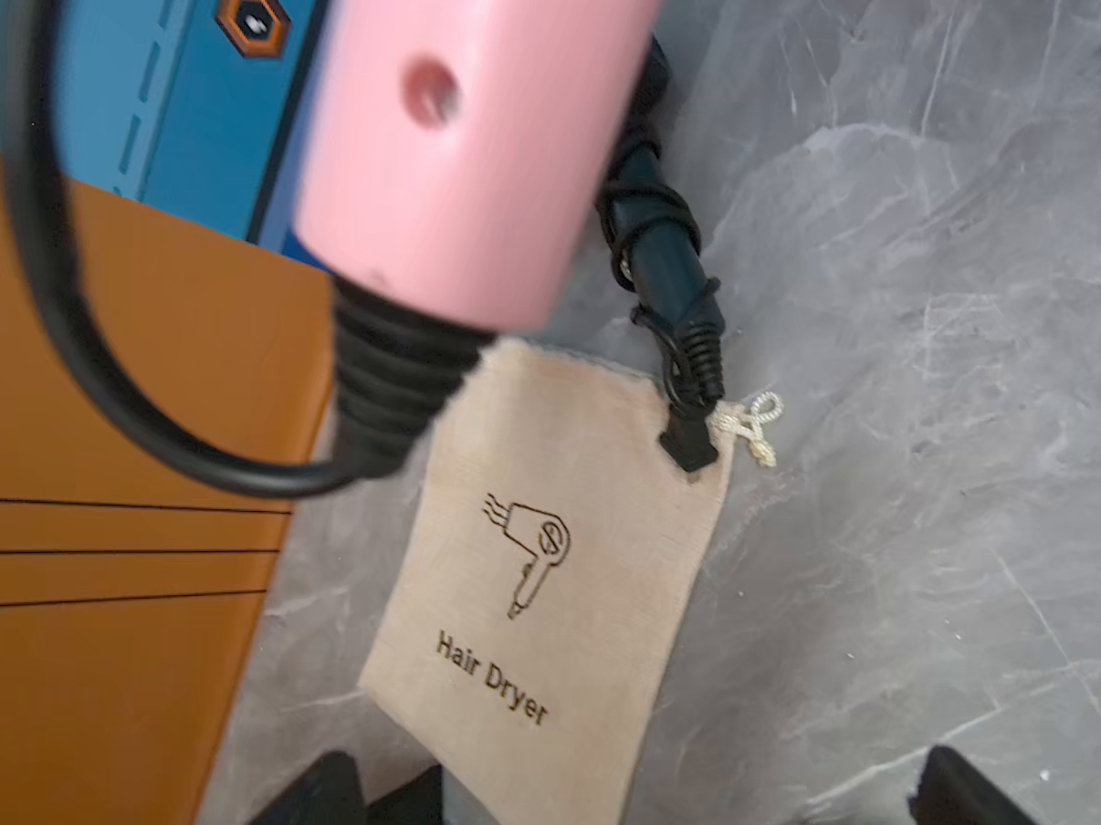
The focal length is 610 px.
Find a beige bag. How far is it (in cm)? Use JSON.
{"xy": [560, 538], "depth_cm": 34.1}
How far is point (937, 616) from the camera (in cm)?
23.3
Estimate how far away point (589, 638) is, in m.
0.32
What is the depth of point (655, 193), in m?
0.29
